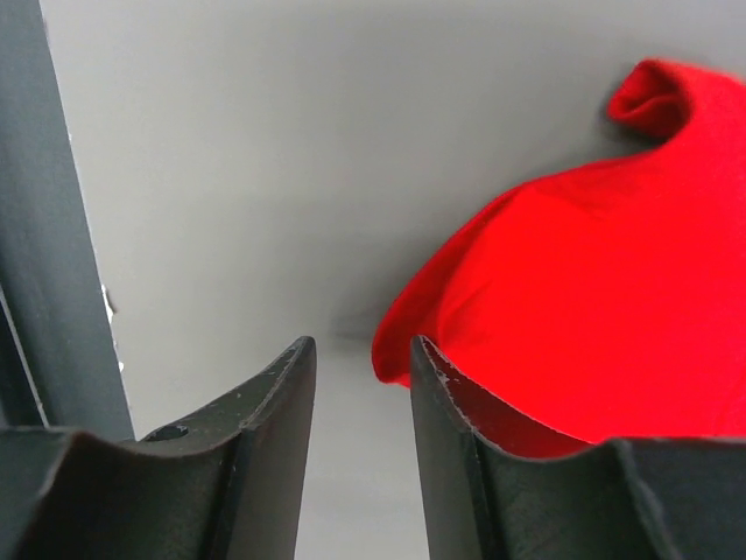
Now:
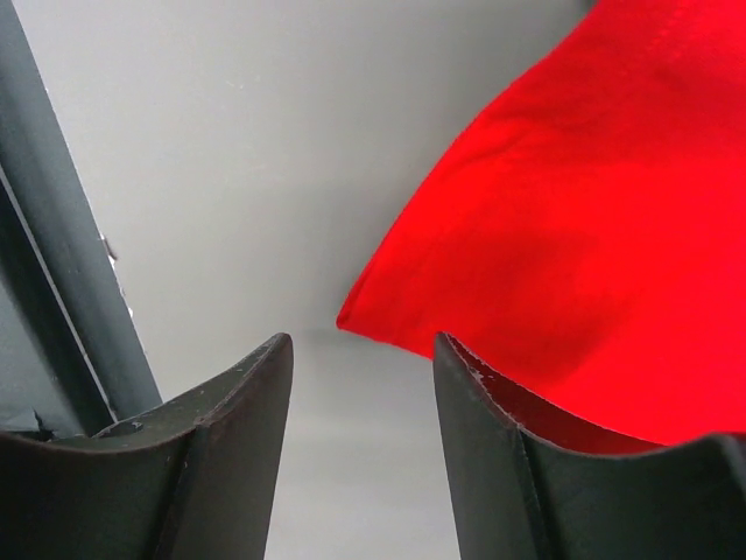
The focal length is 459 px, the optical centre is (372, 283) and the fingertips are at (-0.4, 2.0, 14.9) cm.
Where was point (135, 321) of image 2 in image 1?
[123, 374]
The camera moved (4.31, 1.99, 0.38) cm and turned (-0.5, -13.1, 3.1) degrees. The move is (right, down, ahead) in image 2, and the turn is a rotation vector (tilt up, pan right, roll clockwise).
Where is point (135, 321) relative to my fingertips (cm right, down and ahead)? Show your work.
Match in image 1: (123, 374)
Lens distortion: small
Without the rotation = (123, 374) rotated by (0.5, 13.1, -3.1) degrees = (251, 372)
Shift in x = 251 - 135 = 116 px
Pixels from centre = 251 - 372 = -121 px
Depth = (focal length * move right - pixels from centre * move ahead) / shift = (459 * 4.31 - (-121) * 0.38) / 116 = (1978.29 - (-45.98)) / 116 = 2024.27 / 116 = 17.5 cm
Right of the camera = (x - centre x) * depth / focal length = (135 - 372) * 17.5 / 459 = -9.0 cm
Down from the camera = (y - centre y) * depth / focal length = (321 - 283) * 17.5 / 459 = 1.4 cm
From the fingertips = (right, down, depth) - fingertips = (-9.0, 1.4, 17.5) - (-0.4, 2.0, 14.9) = (-8.6, -0.6, 2.6) cm
Is that point where the fingertips would close? no
